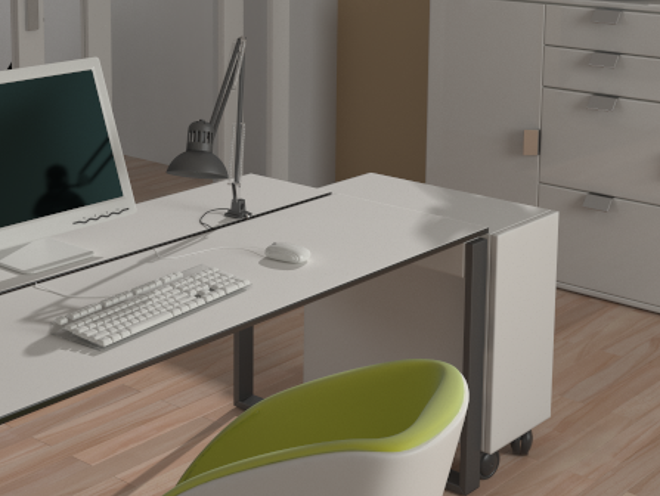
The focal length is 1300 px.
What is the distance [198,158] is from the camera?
283cm

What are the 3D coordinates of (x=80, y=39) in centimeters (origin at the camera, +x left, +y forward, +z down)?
(94, 479, -78)

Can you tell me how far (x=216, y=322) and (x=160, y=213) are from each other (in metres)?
0.80

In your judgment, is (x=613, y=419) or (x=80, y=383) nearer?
(x=80, y=383)

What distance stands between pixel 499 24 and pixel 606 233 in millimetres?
859

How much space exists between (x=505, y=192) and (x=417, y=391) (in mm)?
2932

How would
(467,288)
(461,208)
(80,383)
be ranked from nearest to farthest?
(80,383) → (467,288) → (461,208)

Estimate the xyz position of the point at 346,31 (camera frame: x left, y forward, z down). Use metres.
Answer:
(-0.08, 5.80, -0.97)

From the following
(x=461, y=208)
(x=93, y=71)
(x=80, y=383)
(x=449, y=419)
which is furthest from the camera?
(x=461, y=208)

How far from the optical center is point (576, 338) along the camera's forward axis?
451 cm

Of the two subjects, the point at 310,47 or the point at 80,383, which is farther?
the point at 310,47

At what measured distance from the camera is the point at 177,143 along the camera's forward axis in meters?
5.32

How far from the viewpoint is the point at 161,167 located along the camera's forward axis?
527 centimetres

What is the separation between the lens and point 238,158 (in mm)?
3271

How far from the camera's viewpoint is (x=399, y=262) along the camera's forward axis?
2996 mm

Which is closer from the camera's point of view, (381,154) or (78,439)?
(78,439)

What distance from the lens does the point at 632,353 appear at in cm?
440

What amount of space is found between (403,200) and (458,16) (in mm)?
1606

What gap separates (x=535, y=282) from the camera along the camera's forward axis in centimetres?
346

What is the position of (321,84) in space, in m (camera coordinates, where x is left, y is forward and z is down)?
(0.04, 5.82, -0.73)

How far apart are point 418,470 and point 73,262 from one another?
50.6 inches

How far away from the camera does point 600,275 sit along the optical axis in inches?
191

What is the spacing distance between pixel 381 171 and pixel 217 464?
3.62 meters
